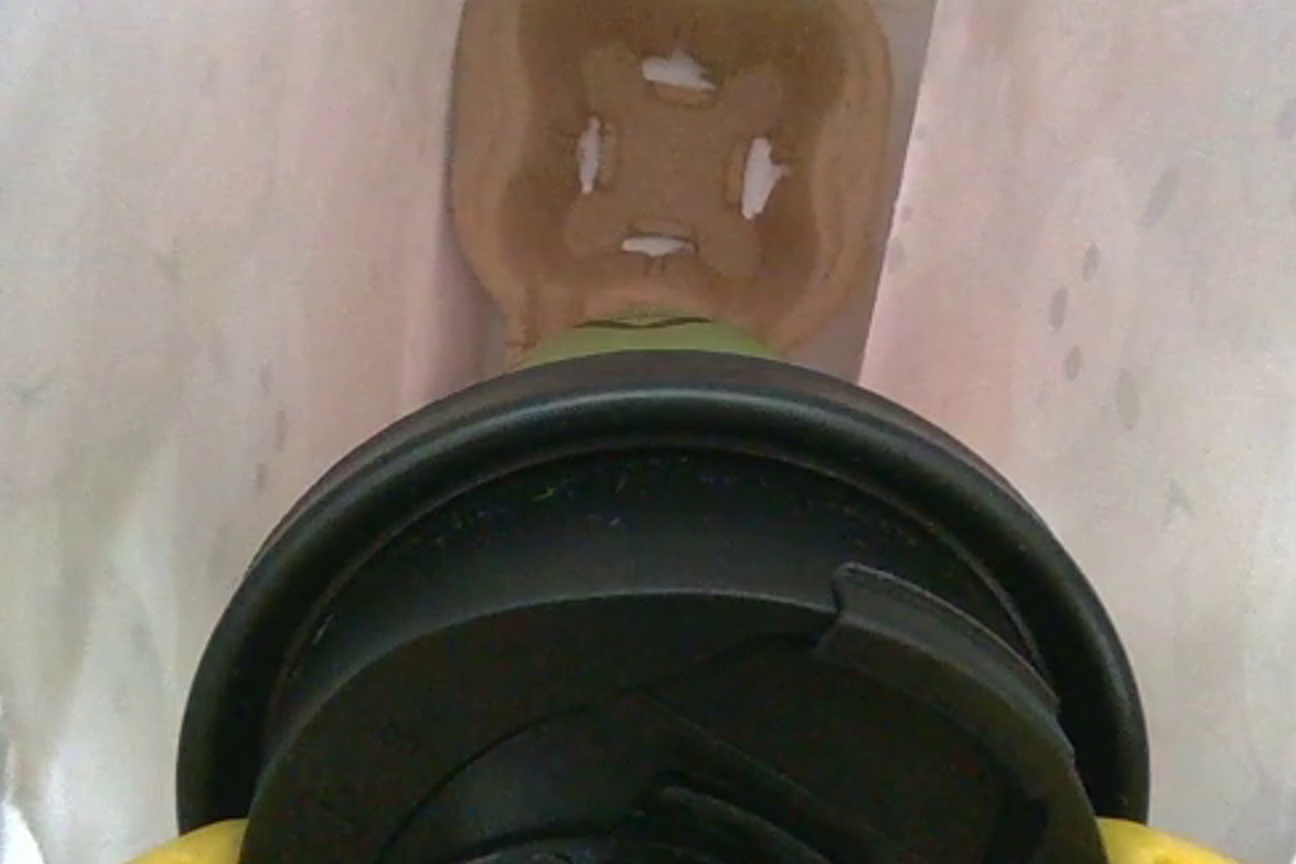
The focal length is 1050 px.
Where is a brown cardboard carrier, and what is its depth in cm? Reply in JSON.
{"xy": [676, 121], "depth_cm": 30.0}
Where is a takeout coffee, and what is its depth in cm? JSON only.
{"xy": [660, 774], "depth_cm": 7.4}
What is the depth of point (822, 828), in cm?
7.6
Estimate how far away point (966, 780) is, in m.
0.075
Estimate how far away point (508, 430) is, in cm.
8.2
